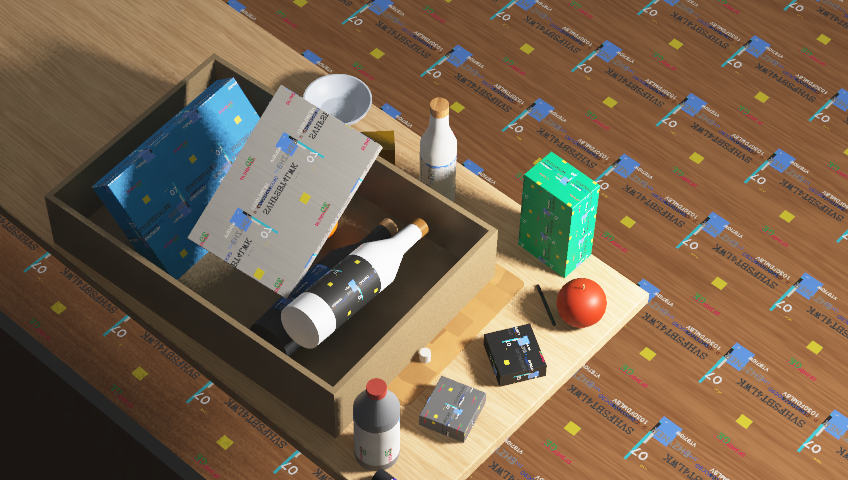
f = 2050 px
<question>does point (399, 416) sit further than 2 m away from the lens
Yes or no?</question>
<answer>Yes</answer>
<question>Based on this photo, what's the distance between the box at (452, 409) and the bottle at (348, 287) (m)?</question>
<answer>0.24</answer>
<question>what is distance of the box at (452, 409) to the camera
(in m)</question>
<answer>3.13</answer>
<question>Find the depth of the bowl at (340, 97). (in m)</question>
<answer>3.55</answer>
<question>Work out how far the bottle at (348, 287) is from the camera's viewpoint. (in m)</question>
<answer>3.13</answer>
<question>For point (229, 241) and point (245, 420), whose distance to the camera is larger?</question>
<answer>point (245, 420)</answer>
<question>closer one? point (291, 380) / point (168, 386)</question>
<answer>point (291, 380)</answer>
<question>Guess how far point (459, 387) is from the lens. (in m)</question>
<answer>3.15</answer>
